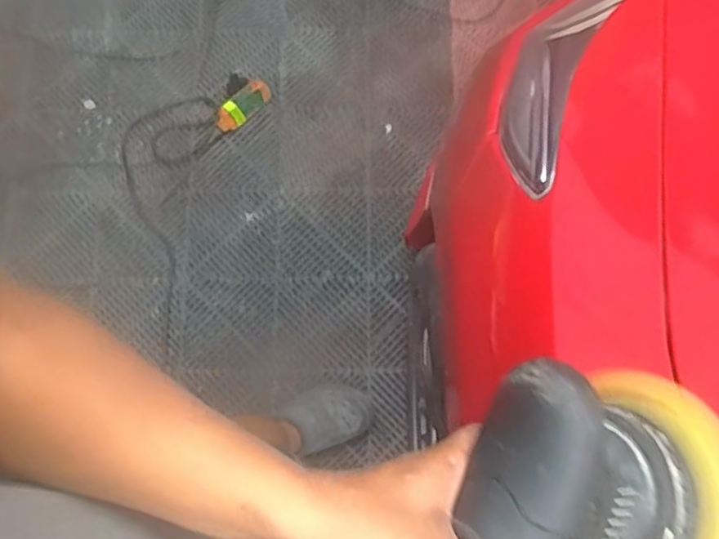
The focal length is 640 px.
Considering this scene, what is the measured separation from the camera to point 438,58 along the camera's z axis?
149.0cm

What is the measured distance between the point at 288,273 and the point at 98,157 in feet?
1.69

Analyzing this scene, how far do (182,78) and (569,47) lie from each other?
1081 mm

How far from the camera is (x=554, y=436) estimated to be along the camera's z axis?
0.34m

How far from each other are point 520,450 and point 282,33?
4.418 feet

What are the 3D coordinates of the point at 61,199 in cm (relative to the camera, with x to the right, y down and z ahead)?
(-66.0, -15.5, 142.9)

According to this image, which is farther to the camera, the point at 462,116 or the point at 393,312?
the point at 393,312

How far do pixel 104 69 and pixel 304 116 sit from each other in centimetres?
48.3

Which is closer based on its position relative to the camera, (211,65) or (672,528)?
(672,528)

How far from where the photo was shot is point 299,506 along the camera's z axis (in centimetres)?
33.7

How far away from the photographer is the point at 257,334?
136.3 cm

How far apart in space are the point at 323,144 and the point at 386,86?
19.7 cm

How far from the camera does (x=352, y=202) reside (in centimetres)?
142.0

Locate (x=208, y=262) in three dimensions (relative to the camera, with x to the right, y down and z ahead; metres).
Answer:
(-0.328, -0.015, 1.402)

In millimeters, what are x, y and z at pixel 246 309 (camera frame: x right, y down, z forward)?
(-242, 85, 1379)

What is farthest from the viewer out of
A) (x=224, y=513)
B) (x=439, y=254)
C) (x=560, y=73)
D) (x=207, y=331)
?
(x=207, y=331)

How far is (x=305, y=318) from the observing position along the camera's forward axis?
137.1 cm

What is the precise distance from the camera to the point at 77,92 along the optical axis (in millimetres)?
1485

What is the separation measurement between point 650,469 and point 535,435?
83 mm

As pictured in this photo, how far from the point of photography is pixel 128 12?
1548 mm

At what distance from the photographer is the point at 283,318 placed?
1.37m

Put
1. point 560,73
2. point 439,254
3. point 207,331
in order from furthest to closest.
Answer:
point 207,331
point 439,254
point 560,73

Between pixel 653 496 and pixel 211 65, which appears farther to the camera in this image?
pixel 211 65
